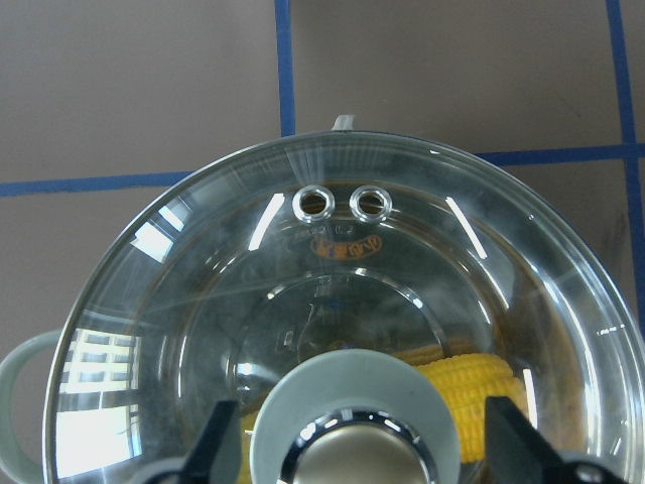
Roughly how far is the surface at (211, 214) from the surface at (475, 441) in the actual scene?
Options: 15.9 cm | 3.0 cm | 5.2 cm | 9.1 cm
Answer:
15.9 cm
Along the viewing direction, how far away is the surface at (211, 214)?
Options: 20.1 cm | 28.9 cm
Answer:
20.1 cm
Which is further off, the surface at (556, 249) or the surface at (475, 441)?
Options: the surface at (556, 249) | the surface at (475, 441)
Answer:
the surface at (475, 441)
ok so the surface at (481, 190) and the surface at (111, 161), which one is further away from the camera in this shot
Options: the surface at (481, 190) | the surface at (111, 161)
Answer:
the surface at (111, 161)
